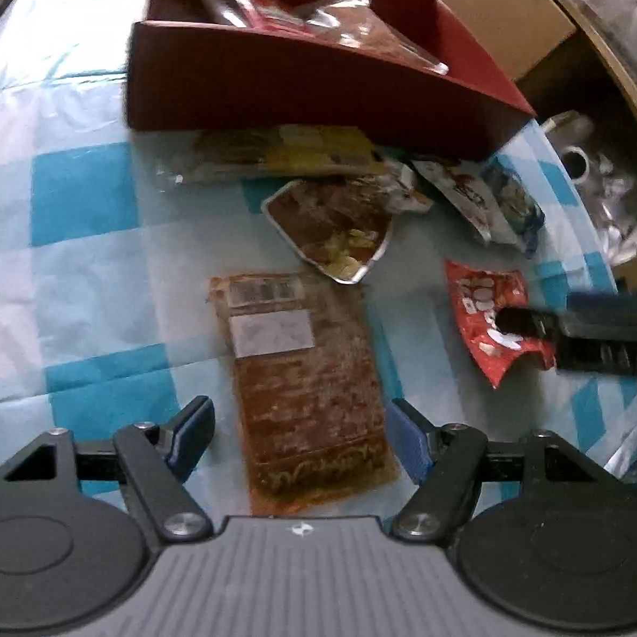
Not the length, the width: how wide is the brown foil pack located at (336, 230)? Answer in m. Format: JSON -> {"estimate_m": 0.060}
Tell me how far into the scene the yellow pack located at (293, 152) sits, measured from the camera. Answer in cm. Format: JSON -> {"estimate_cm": 20.0}
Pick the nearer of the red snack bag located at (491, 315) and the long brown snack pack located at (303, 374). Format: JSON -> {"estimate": "long brown snack pack"}
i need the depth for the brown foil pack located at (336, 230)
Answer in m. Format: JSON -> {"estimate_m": 0.198}
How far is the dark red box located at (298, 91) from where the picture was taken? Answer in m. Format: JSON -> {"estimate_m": 0.188}
